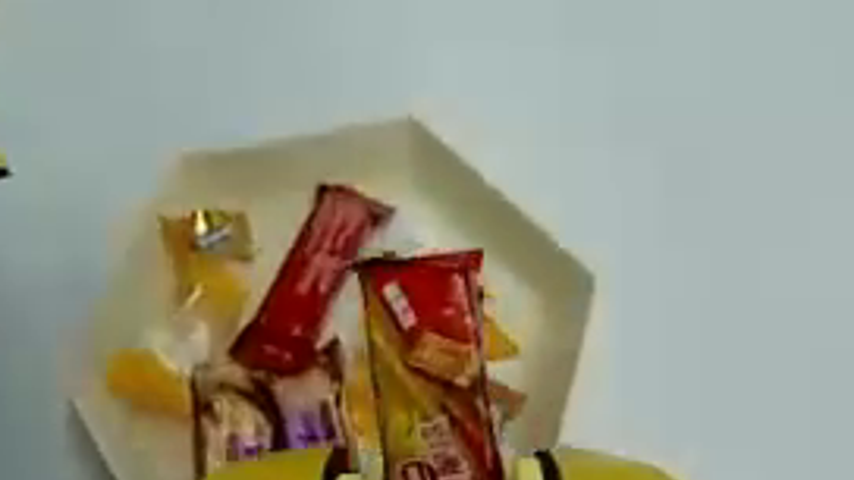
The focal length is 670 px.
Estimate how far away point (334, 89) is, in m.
0.367
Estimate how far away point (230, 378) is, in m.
0.244
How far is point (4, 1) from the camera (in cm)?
42.5
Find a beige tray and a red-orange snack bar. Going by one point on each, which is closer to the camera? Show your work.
Beige tray: at (529, 233), depth ≈ 27.8 cm
Red-orange snack bar: at (431, 447), depth ≈ 12.9 cm
Depths: 12.9 < 27.8
Closer: red-orange snack bar
